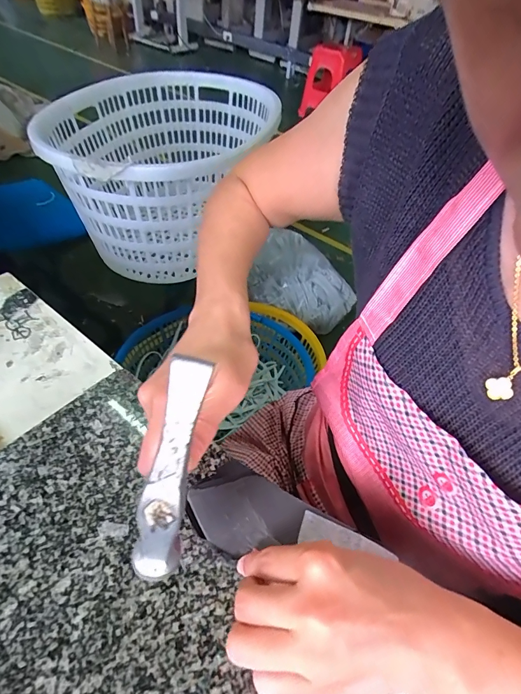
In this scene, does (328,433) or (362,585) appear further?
(328,433)

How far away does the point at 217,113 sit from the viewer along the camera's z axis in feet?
3.456

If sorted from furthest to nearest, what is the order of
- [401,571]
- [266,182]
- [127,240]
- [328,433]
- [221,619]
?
[127,240]
[328,433]
[266,182]
[221,619]
[401,571]

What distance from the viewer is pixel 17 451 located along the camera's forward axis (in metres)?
0.322

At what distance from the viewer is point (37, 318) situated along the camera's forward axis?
1.474 ft

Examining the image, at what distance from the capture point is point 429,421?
0.775ft

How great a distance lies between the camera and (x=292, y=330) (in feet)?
3.958

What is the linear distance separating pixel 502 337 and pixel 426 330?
41 mm

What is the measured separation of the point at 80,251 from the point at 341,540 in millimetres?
1421

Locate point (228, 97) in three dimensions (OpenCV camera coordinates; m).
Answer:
(-0.085, -0.675, 1.025)

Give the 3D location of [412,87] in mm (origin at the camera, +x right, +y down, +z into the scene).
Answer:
(88, -151, 220)

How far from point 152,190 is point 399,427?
630 mm

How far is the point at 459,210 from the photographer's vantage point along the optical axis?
208 millimetres

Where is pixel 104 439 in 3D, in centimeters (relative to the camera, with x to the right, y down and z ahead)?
(-13.9, 8.2, 33.5)

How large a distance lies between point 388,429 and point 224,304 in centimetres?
15.8

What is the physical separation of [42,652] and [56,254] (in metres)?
1.359

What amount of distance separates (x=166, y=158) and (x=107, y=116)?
0.209m

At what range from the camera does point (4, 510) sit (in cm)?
29.0

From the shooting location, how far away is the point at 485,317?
21.7 centimetres

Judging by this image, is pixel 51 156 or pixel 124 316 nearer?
pixel 51 156

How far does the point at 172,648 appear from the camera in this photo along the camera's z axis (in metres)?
0.245

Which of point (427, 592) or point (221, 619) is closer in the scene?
point (427, 592)

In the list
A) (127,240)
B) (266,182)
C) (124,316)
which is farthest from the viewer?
(124,316)
